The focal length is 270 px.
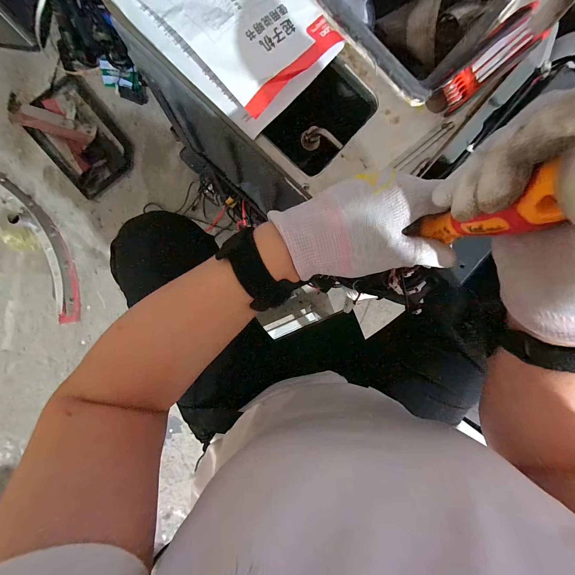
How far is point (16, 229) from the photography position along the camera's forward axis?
2.378ft

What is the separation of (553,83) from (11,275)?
3.958 ft

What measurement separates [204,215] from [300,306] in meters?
0.42

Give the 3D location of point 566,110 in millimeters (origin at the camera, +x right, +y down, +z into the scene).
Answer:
(103, -66, 99)

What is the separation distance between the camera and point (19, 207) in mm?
703

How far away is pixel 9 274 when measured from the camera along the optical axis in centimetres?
76.9

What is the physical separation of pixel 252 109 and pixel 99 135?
31.54 inches

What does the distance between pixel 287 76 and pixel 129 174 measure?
0.77 m

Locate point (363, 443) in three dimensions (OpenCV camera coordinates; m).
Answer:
(0.062, 0.126, 0.217)

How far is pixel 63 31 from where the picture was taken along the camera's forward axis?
2.313 feet

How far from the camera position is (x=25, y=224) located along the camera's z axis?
715 millimetres

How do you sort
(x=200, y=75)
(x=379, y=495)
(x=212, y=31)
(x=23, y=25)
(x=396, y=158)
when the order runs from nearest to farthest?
(x=379, y=495) < (x=212, y=31) < (x=200, y=75) < (x=396, y=158) < (x=23, y=25)

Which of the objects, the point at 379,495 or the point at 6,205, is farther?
the point at 6,205

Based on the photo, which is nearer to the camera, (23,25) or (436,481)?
(436,481)

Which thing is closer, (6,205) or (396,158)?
(396,158)

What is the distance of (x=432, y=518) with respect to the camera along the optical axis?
14.5 cm

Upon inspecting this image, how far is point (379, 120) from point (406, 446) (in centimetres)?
30.8

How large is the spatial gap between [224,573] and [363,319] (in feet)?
2.78

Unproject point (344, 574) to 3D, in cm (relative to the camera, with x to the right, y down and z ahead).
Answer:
(2.7, 13.4, 12.5)

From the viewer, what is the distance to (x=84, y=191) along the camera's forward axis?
2.605 feet

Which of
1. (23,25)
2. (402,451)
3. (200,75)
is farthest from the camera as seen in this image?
(23,25)

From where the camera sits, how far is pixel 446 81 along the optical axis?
0.26 meters

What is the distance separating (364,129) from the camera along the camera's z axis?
0.28m
